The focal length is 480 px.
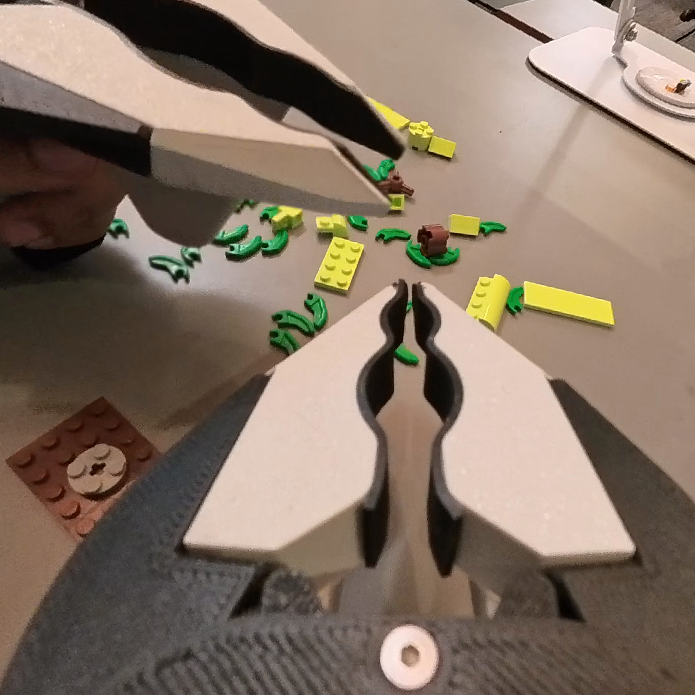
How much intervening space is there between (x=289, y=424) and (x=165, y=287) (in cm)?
15.2

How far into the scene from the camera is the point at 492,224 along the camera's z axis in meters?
0.259

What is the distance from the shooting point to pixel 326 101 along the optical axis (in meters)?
0.143

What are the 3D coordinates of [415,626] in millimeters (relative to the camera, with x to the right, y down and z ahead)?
(8, 31, 53)

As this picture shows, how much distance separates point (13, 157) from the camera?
0.137 metres

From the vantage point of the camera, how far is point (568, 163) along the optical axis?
12.14 inches

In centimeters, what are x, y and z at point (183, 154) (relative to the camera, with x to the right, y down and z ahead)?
(-3.7, -4.6, 11.8)

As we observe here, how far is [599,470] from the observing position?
7.1 centimetres

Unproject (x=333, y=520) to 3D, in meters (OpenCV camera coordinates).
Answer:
(-0.001, 0.024, 0.070)

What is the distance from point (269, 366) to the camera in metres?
0.199

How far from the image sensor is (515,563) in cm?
6.4

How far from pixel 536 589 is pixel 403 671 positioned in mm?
19

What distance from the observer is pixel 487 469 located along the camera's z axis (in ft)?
0.243

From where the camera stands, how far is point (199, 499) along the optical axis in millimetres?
75
